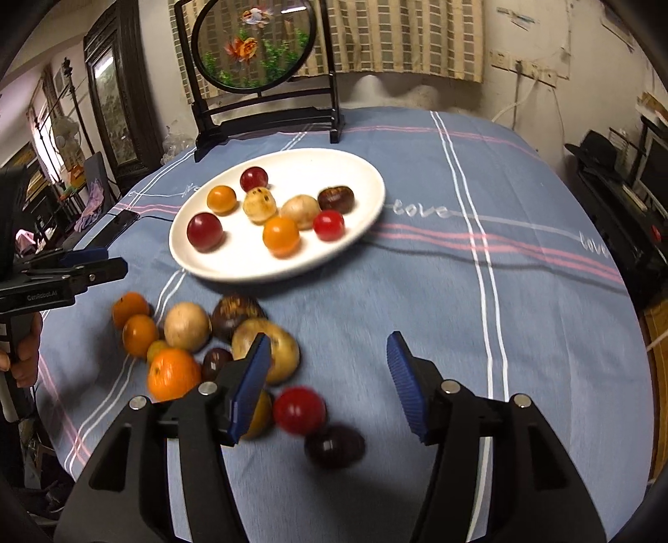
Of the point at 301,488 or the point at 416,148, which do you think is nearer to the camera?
the point at 301,488

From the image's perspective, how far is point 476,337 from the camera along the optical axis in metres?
0.167

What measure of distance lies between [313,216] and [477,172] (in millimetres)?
259

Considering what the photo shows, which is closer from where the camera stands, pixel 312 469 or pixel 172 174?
pixel 312 469

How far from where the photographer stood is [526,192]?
0.271m

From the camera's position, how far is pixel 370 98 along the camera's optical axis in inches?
37.20

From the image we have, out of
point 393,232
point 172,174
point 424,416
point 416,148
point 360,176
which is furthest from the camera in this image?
point 172,174

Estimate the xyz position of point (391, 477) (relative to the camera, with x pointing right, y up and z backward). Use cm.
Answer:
(3.6, -12.1, -11.3)

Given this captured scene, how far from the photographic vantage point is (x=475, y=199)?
27.0 cm

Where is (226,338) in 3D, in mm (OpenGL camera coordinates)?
(-79, -50, -179)

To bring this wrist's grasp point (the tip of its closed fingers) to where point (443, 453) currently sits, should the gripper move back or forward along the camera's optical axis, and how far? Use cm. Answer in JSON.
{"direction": "back", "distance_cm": 8.1}

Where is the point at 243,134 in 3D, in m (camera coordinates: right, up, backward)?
(-0.229, 0.363, -0.580)

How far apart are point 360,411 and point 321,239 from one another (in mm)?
160

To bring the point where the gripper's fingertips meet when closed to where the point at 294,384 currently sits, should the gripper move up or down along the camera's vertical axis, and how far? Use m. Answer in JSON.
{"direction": "down", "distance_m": 0.040}

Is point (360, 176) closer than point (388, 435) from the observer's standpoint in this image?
No

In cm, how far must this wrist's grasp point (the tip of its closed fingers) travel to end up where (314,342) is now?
5.7

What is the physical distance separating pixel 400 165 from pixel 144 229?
42.1cm

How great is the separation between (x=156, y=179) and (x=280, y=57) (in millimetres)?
391

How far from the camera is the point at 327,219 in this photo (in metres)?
0.236

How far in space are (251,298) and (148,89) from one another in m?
1.788

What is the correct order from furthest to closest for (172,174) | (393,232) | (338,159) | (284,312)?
(172,174)
(338,159)
(393,232)
(284,312)

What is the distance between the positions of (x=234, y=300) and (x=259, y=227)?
113mm

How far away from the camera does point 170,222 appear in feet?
1.105

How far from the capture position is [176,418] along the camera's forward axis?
0.062 metres

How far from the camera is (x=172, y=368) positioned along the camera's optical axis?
0.140 m

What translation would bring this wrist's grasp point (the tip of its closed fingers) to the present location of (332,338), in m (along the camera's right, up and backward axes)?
(0.000, -0.012, -0.054)

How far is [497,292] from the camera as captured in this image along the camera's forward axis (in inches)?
7.36
